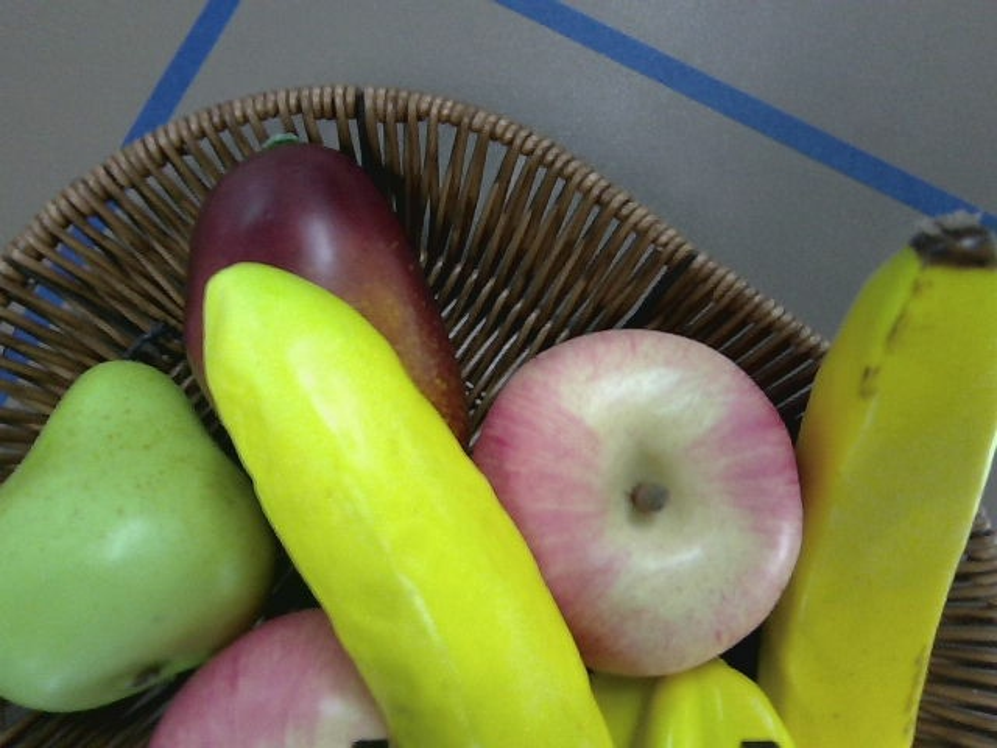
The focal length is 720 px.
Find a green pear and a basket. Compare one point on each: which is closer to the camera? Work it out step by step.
Green pear: at (140, 544), depth ≈ 16.5 cm
Basket: at (538, 253), depth ≈ 21.8 cm
Depths: 16.5 < 21.8
Answer: green pear
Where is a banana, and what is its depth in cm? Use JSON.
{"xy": [894, 444], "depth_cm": 14.8}
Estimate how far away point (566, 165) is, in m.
0.203
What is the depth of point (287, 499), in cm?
13.0
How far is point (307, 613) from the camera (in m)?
0.161
